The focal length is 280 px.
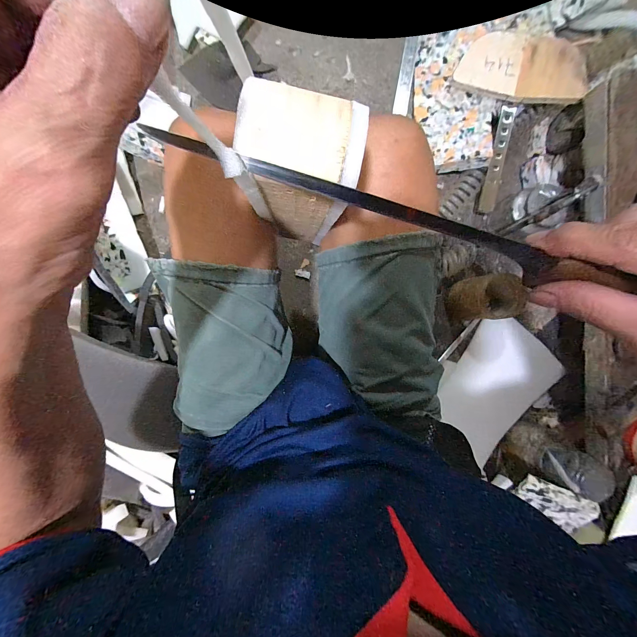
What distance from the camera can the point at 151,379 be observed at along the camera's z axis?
412mm

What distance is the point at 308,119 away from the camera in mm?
148

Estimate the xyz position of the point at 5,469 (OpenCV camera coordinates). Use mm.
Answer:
(-153, 74, 139)

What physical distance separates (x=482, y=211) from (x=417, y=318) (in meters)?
0.491

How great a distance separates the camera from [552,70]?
58.9cm

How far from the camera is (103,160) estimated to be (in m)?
0.082

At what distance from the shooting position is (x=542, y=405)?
0.692 m

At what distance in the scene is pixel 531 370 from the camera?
0.673 meters

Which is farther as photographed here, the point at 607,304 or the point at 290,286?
the point at 290,286

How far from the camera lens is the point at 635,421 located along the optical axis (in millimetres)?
518

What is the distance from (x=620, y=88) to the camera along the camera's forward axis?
20.02 inches

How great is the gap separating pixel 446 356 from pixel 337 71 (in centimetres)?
72.2

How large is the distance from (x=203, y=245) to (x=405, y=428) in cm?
28.4

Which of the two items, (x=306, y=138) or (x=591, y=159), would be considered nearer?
(x=306, y=138)

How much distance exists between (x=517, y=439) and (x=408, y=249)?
2.041ft

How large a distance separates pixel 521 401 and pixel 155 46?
85.2 centimetres

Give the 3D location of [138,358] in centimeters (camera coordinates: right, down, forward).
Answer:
(-25.6, 5.7, 40.3)

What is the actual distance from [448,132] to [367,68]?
0.827 ft

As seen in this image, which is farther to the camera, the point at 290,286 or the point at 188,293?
the point at 290,286

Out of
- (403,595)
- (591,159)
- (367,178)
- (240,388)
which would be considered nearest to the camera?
(403,595)

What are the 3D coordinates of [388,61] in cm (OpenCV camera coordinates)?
(16.8, -61.3, 67.9)

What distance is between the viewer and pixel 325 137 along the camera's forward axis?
14.9 centimetres

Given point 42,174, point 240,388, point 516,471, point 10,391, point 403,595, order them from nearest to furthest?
point 42,174 < point 10,391 < point 403,595 < point 240,388 < point 516,471
